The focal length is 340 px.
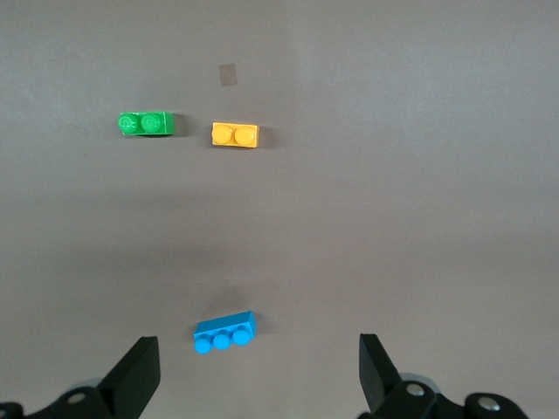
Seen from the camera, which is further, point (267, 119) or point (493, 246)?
point (493, 246)

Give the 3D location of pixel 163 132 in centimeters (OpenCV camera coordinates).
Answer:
(-16.7, -11.4, 47.5)

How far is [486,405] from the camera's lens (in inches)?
3.70

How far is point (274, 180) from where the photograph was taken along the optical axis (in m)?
0.528

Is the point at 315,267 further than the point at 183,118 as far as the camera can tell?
Yes

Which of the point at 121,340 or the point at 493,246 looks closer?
the point at 493,246

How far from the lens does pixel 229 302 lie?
1.885ft

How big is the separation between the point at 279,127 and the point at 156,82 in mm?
193

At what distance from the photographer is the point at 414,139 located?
513 mm

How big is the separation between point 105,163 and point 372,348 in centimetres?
51.4

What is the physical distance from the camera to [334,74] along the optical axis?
0.493m

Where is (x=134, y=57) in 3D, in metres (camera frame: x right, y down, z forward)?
(-0.214, -0.227, 0.488)

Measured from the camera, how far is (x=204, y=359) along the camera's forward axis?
0.600 metres

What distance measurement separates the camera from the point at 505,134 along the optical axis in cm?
51.1

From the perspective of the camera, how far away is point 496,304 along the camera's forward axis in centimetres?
57.4

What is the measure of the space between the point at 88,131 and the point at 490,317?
0.725 metres

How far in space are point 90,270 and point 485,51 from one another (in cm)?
70.1

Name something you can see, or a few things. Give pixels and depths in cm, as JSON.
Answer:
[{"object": "blue three-stud brick", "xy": [224, 332], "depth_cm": 54.8}, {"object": "yellow block", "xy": [235, 135], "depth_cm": 47.2}, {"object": "green two-stud brick", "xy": [146, 124], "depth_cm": 45.5}]
